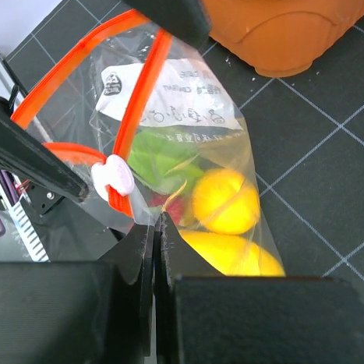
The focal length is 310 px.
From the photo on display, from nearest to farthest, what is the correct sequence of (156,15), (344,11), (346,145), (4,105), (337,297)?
(337,297), (156,15), (344,11), (346,145), (4,105)

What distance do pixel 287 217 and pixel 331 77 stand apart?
182mm

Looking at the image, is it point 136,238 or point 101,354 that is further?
point 136,238

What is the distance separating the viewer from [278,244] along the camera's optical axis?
354 millimetres

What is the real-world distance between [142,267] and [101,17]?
22.29 inches

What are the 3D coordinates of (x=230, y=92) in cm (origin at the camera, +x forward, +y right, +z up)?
(42.0, 6.5, 12.2)

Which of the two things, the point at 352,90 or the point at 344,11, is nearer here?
the point at 344,11

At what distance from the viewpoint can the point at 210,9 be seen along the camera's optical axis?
33.9cm

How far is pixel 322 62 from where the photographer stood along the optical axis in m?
0.39

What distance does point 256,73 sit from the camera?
0.42 metres

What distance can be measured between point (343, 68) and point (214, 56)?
16.6cm

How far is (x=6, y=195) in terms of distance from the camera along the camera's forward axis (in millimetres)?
489

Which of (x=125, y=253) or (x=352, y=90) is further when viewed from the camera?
(x=352, y=90)

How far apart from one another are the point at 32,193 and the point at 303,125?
0.40 m

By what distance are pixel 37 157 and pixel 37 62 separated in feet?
1.83

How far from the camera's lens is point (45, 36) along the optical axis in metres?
0.56

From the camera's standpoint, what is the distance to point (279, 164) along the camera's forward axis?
0.38 metres

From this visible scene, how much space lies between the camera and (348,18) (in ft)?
1.10

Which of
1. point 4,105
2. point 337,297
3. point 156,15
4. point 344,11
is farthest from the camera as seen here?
point 4,105

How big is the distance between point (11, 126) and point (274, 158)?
0.34m

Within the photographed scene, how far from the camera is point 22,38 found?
0.62m

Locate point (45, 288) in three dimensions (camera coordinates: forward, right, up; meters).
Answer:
(0.032, -0.015, -0.012)

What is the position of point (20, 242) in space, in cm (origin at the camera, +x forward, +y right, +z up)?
(45.6, -25.1, -9.3)
